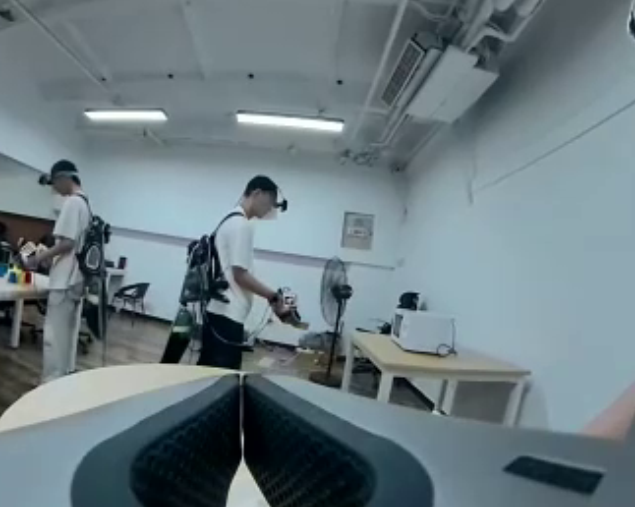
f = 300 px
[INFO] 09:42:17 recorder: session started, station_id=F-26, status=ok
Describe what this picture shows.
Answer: Two people in caps and white T-shirts, wearing backpacks and holding devices, stand in a white-walled room with tables, a standing fan and ceiling lights, seen past a gripper in the foreground.
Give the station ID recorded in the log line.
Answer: The station ID is F-26.
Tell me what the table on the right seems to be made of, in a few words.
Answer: Light-coloured wood
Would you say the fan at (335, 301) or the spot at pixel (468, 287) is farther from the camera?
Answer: the fan at (335, 301)
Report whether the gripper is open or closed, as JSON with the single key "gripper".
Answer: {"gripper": "closed"}
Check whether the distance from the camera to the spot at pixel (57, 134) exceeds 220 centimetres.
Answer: yep
